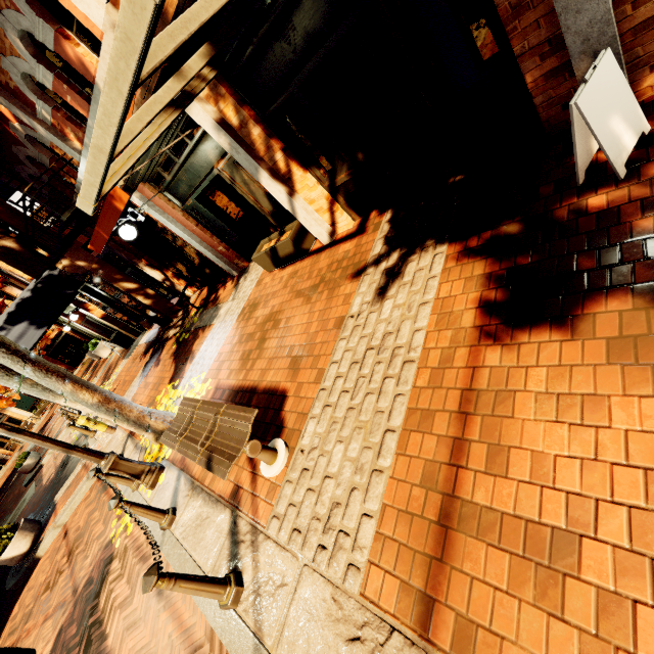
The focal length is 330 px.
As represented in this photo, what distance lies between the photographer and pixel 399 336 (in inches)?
134

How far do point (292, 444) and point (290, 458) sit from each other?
158 mm

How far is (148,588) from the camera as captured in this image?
102 inches

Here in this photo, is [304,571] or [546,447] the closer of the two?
[546,447]

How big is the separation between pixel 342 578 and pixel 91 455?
15.2 ft

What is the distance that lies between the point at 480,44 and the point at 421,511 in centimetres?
434

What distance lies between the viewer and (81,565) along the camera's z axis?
6.23 meters

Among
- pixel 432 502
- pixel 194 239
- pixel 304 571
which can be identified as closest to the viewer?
pixel 432 502

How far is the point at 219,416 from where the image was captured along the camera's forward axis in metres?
4.00

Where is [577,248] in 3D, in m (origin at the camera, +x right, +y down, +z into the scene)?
(1.97, -0.61, 2.57)

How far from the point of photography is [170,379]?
330 inches

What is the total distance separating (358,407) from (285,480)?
1.10 meters

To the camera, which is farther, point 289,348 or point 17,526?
point 17,526

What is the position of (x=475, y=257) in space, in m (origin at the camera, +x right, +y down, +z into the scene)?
(1.49, -0.70, 3.28)

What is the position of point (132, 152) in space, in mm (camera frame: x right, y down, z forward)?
(-1877, -1680, 3152)

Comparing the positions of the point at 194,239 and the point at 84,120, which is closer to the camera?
the point at 84,120

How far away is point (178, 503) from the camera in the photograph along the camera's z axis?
4.68m

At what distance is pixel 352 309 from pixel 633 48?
3392mm

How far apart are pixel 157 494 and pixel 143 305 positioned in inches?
329

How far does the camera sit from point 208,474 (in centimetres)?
456

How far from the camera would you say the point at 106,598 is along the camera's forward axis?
4.92m

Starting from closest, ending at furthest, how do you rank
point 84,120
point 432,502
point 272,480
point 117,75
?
point 117,75 → point 432,502 → point 272,480 → point 84,120

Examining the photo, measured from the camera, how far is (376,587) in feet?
7.39
